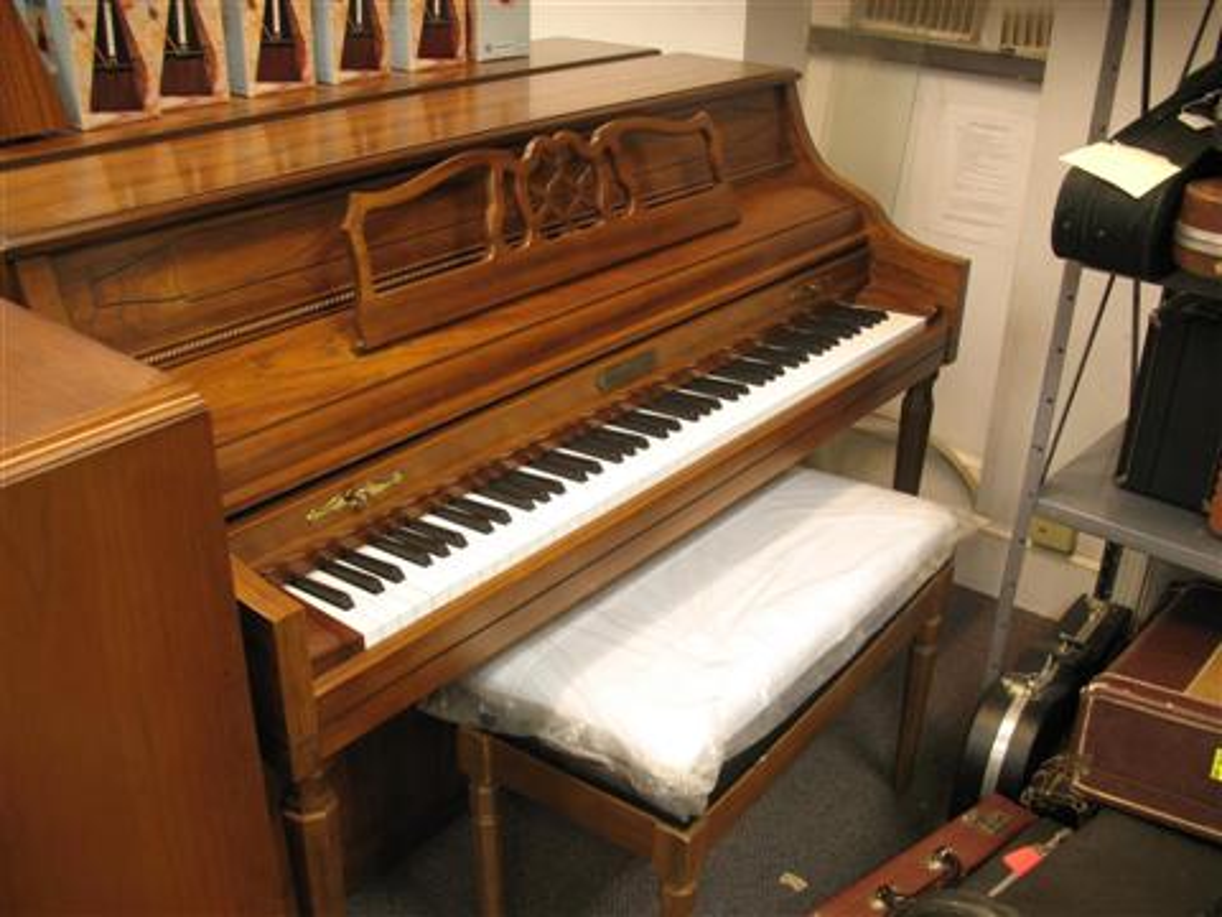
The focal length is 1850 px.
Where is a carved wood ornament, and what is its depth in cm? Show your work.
Location: (553, 220)
Edge pixels: (355, 286), (721, 159)
Span in the image = √((721 - 355)² + (286 - 159)²) = 387 px
Actual span ≈ 62.4 cm
Depth = focal length · actual span / span in the image = 1850 · 62.4 / 387 = 298.3 cm
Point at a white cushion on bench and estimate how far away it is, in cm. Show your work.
Location: (711, 638)
Edge pixels: (451, 719), (945, 510)
Span in the image = √((945 - 451)² + (719 - 510)²) = 536 px
Actual span ≈ 80.7 cm
Depth = focal length · actual span / span in the image = 1850 · 80.7 / 536 = 278.5 cm
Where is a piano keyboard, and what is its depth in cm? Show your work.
Location: (589, 475)
Edge pixels: (324, 612), (920, 317)
Span in the image = √((920 - 324)² + (612 - 317)²) = 665 px
Actual span ≈ 98.8 cm
Depth = focal length · actual span / span in the image = 1850 · 98.8 / 665 = 274.9 cm
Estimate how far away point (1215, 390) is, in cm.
294.0
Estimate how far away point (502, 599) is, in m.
2.57
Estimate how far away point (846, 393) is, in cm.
322.0
